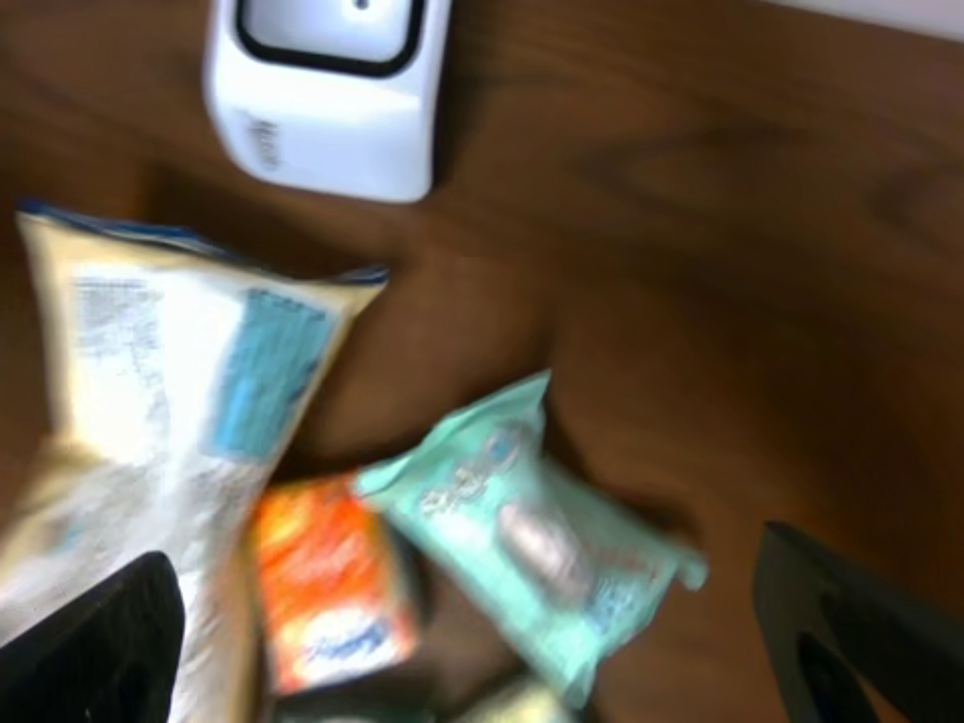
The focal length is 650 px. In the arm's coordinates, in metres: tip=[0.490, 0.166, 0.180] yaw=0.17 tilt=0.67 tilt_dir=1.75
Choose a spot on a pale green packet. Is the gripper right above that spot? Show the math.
Pale green packet: pixel (559, 563)
Where the gripper would land: (452, 552)
Gap right in the image ~ 0.039 m
Gap up in the image ~ -0.004 m
Image right, in the arm's axes = (cos(yaw), sin(yaw)) = (cos(0.17), sin(0.17)) = (0.986, 0.169)
Image up, in the arm's axes = (-sin(yaw), cos(yaw)) = (-0.169, 0.986)
Move = gap right * image right + gap up * image up = 0.039 * (0.986, 0.169) + (-0.004) * (-0.169, 0.986) = (0.039, 0.003) m
New position = tip + move = (0.490, 0.166) + (0.039, 0.003) = (0.529, 0.169) m
Length of the move = sqrt(0.039**2 + 0.003**2) = 0.039 m
Lined up (within 0.02 m)? 0.039 >= 0.02, so no
